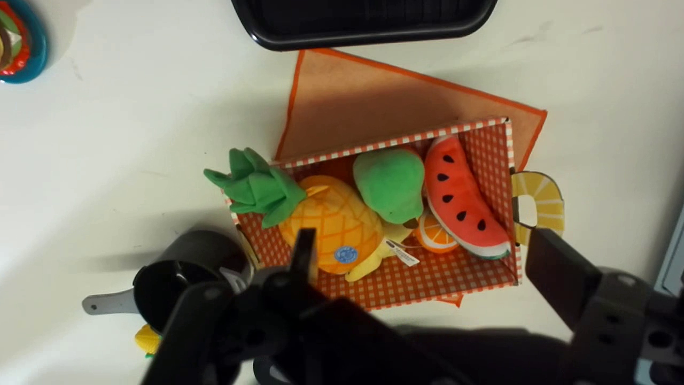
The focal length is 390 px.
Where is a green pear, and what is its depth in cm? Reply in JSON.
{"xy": [389, 182], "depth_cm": 33.7}
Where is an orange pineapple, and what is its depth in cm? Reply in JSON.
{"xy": [336, 230], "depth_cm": 34.5}
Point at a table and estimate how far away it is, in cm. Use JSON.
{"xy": [134, 134], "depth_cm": 44.3}
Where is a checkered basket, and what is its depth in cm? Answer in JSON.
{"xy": [417, 279], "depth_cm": 42.4}
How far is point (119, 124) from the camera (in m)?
0.439
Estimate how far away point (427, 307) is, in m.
0.544
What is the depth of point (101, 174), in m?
0.462
